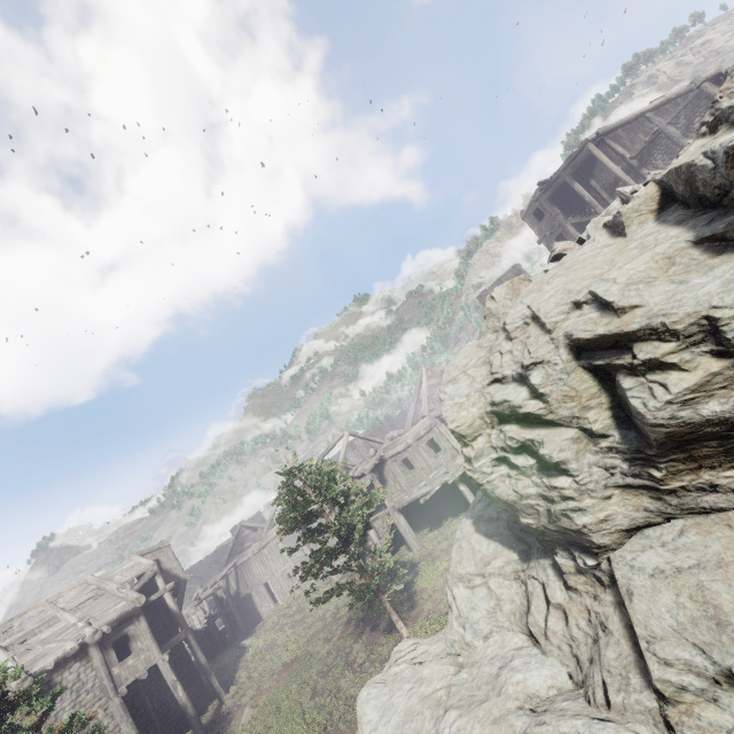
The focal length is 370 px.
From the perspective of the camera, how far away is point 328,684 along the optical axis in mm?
14039

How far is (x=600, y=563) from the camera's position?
547cm

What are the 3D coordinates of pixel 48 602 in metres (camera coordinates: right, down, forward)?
(-17.72, 13.12, 20.44)

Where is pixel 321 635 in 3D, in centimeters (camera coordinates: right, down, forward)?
(-241, 1429, 1950)

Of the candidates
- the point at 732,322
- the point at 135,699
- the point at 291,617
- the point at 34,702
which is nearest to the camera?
the point at 732,322

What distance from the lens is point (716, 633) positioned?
3881mm

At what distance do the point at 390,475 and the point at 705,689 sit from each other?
69.1 feet

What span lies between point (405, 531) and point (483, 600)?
14.6 metres

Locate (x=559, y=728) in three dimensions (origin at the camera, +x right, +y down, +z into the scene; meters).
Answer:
(2.44, 4.59, 4.66)

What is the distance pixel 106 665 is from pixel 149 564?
19.8 feet

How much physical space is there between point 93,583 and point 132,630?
5032 mm

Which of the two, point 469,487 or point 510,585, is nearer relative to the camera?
point 510,585

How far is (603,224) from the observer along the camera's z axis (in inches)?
239

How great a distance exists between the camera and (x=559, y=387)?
541cm

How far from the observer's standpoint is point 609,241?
577 centimetres

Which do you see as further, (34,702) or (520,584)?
(34,702)

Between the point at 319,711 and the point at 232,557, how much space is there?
31136mm

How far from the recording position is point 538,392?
564cm

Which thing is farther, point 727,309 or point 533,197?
point 533,197

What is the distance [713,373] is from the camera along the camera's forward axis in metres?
3.86

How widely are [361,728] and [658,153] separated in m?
33.3

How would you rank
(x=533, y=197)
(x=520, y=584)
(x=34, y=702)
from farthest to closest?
(x=533, y=197) > (x=34, y=702) > (x=520, y=584)

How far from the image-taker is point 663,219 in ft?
16.3
